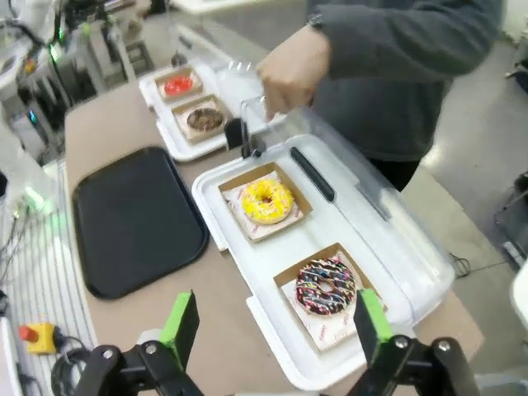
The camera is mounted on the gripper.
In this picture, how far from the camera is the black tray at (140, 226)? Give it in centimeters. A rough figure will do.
56
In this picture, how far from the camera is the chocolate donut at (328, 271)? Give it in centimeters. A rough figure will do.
44
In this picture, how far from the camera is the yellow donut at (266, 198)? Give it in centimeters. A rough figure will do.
55
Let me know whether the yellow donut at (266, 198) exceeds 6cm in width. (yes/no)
yes
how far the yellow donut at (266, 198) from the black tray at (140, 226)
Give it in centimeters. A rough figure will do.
26
